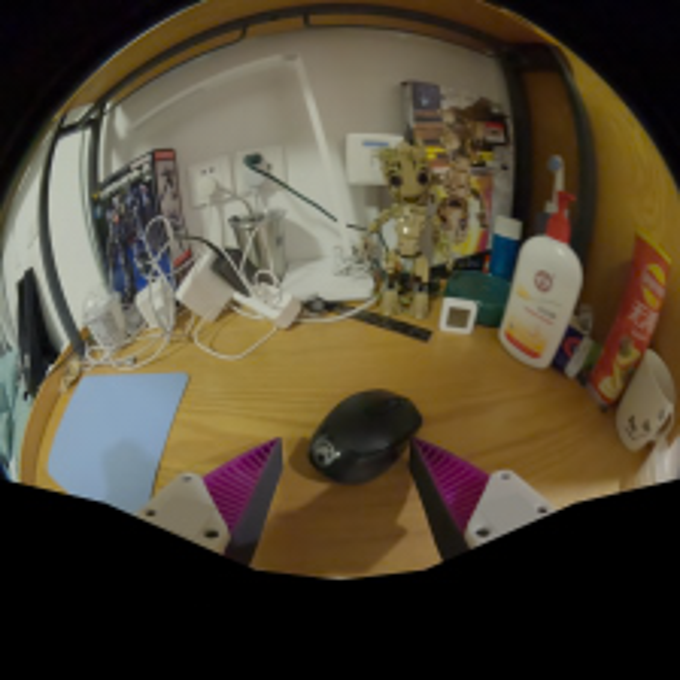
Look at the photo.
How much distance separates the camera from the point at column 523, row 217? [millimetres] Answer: 369 mm
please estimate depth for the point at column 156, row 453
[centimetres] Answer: 19.5 cm
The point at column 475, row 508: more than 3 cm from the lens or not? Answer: Yes
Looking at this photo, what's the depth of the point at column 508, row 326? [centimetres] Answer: 27.1 cm
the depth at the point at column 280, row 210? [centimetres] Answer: 39.0 cm
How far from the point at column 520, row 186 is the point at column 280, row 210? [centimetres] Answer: 43.0 cm
